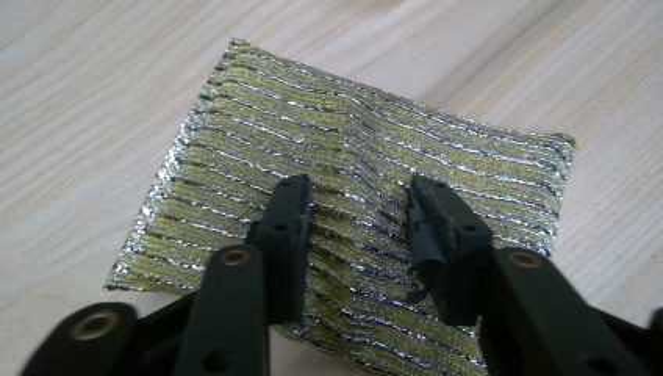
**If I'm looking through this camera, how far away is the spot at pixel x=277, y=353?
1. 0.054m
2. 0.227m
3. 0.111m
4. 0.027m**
3

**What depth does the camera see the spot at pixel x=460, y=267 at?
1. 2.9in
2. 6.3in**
1

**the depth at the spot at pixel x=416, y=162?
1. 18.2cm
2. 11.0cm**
2

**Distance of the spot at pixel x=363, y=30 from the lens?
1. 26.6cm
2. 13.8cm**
2

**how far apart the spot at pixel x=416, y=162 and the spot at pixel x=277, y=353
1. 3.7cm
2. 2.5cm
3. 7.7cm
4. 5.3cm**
3

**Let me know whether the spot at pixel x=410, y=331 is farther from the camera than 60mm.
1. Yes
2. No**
1

